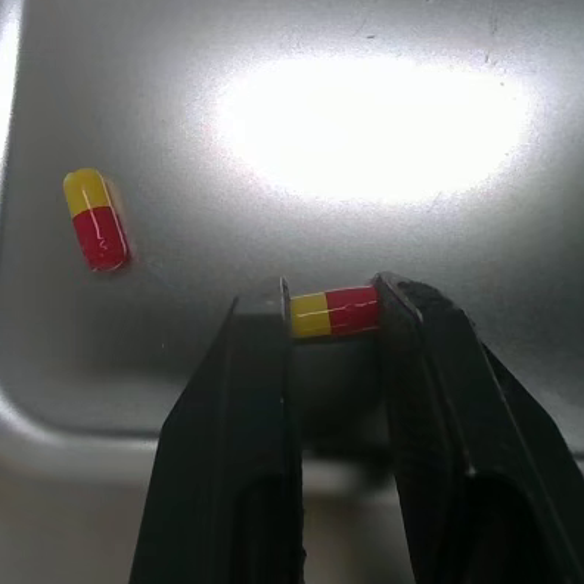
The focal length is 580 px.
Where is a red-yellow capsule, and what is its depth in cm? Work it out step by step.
Pixel: (98, 226)
Edge pixels: (79, 170), (112, 269)
Span in the image = √((112 − 79)² + (269 − 170)²) = 104 px
Real span ≈ 1.9 cm
Depth = focal length × real span ÷ span in the image = 580 × 1.9 ÷ 104 = 10.6 cm
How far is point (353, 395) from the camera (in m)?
0.102
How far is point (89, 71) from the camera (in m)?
0.116
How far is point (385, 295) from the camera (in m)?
0.093
